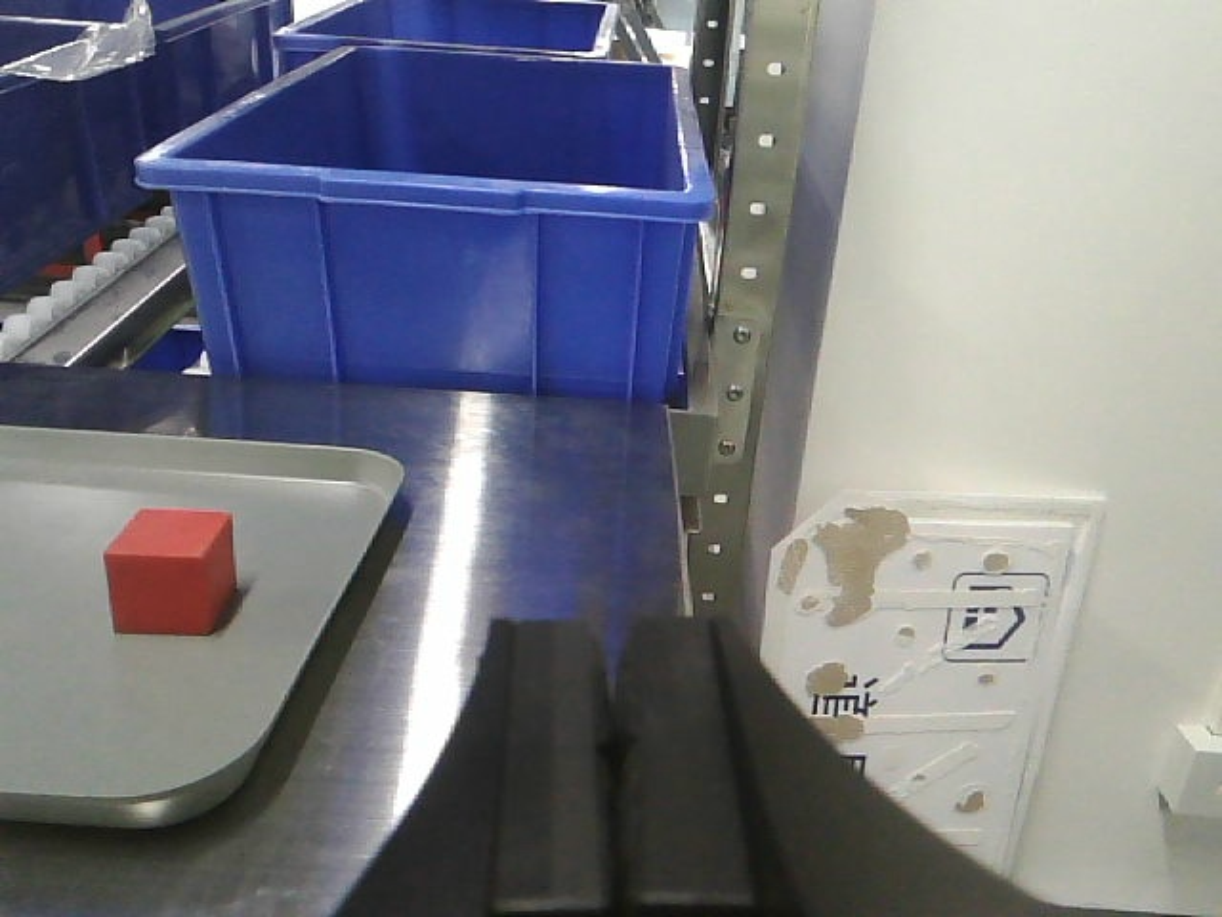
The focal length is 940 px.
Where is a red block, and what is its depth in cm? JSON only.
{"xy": [168, 570], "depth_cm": 34.2}
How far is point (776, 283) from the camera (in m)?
0.727
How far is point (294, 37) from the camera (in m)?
0.979
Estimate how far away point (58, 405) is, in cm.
55.8
